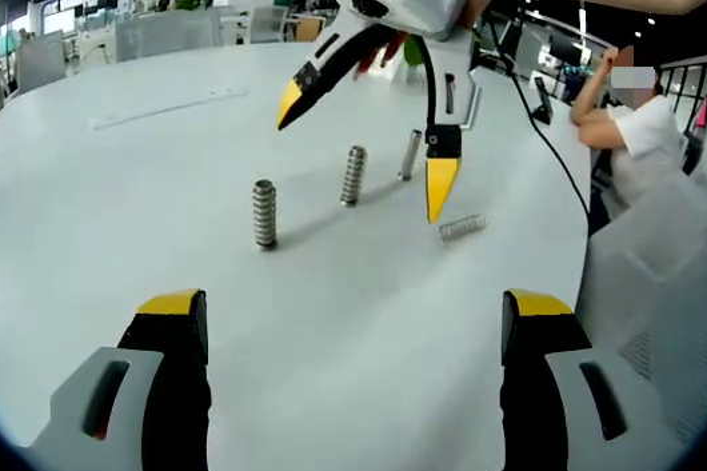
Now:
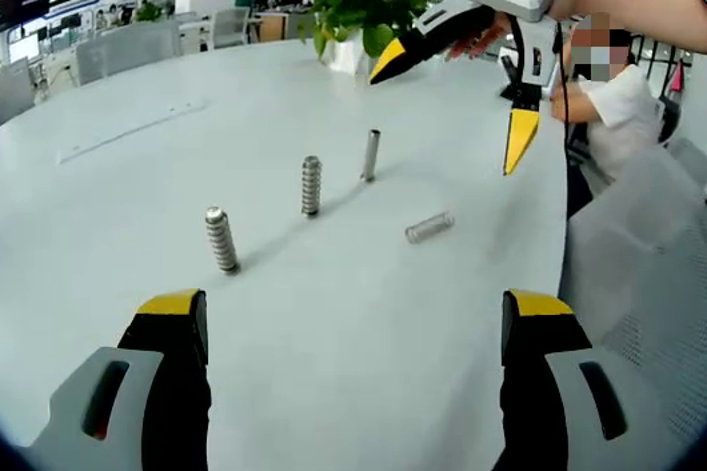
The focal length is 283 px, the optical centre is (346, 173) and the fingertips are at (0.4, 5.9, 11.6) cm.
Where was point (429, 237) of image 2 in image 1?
[461, 236]
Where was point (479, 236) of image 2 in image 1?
[508, 241]
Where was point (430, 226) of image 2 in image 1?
[463, 226]
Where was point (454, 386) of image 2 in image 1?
[457, 385]
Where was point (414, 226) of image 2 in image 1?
[448, 224]
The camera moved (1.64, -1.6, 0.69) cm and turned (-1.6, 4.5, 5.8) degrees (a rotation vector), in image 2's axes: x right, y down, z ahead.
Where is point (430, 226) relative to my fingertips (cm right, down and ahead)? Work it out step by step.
In image 1: (463, 226)
Lens distortion: small
With the camera's turn undone = (463, 226) rotated by (1.6, -4.5, -5.8) degrees = (441, 206)
Disparity in y = 206 - 226 = -20 px
Pixels from centre = 206 - 173 = 33 px
Depth = (focal length × move down - pixels from centre × move ahead) / disparity = (283 × (-1.6) - 33 × 0.69) / (-20) = (-452.8 - 22.77) / (-20) = -475.57 / (-20) = 23.8 cm
Right of the camera ≈ 7.3 cm
Down from the camera ≈ 4.6 cm
From the fingertips = (right, down, depth) - fingertips = (7.3, 4.6, 23.8) - (0.4, 5.9, 11.6) = (6.9, -1.3, 12.2) cm
Would closing now pinch that exact spot? no
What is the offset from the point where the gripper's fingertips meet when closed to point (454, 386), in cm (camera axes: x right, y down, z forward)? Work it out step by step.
In image 1: (457, 385)
Lens distortion: too large to triangulate
Depth ≈ 12.9 cm
Right of the camera ≈ 6.7 cm
Down from the camera ≈ 13.2 cm
From the fingertips = (right, down, depth) - fingertips = (6.7, 13.2, 12.9) - (0.4, 5.9, 11.6) = (6.3, 7.3, 1.3) cm
Would closing now pinch that exact spot? no
